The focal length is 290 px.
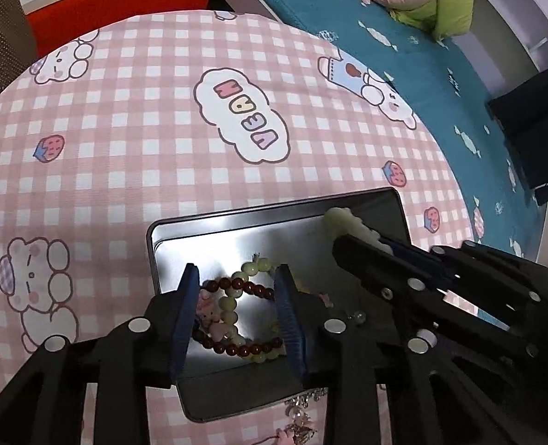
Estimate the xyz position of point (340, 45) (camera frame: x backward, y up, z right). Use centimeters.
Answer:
(-69.5, 50.2, 21.0)

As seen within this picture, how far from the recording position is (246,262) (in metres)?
0.189

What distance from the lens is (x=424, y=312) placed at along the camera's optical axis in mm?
90

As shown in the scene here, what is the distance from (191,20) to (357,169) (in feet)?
0.695

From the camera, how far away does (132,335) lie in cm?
6.8

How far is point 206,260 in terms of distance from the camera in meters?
0.179

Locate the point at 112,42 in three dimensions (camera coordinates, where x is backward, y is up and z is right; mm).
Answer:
(-182, 158, -138)

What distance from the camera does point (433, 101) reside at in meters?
0.815

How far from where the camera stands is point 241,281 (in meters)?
0.174

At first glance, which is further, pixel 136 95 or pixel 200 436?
pixel 136 95

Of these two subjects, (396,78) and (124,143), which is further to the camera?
(396,78)

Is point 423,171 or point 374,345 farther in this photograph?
point 423,171

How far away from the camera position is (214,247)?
18.3cm

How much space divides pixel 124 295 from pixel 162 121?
0.127m

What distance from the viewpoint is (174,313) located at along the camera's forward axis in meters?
0.084

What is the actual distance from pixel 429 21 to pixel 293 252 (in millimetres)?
1330

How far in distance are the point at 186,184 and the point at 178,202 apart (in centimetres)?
1.4

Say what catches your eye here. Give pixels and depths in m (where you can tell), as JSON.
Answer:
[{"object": "round table", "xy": [143, 112], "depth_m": 0.184}, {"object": "pale green bead bracelet", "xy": [256, 266]}, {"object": "dark red bead bracelet", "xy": [240, 286]}, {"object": "metal tin", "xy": [166, 246], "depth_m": 0.171}]
